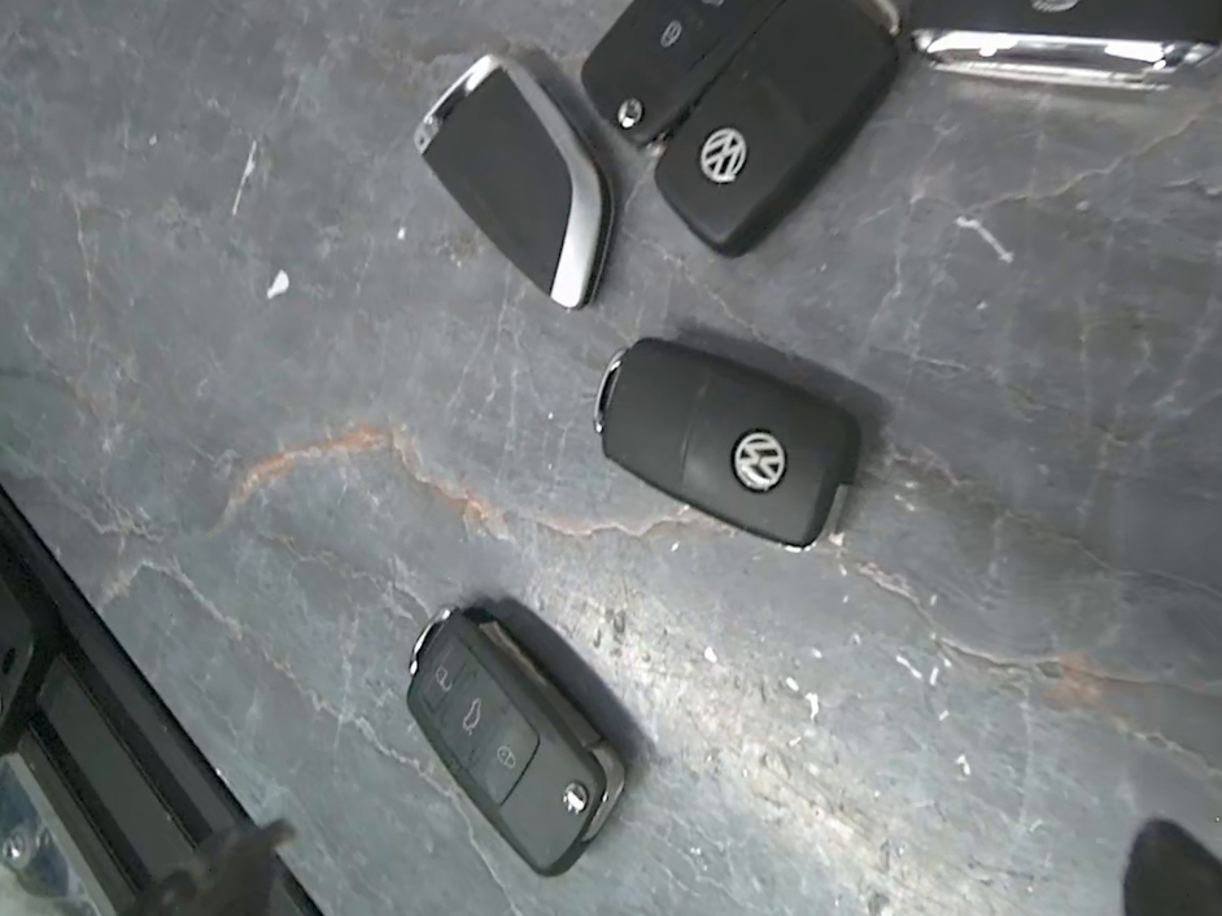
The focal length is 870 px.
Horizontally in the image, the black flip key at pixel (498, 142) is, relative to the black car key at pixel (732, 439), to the left.
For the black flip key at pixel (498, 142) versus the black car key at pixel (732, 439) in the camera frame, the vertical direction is up.
